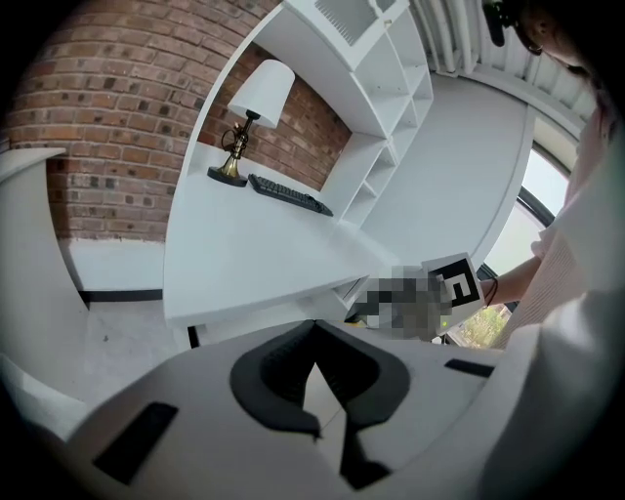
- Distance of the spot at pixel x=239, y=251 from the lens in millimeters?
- Approx. 163mm.
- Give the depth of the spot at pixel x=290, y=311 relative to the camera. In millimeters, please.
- Approx. 367mm.
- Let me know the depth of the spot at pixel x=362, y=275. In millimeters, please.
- Approx. 318mm.
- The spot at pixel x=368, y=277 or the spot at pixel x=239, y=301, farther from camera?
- The spot at pixel x=368, y=277.
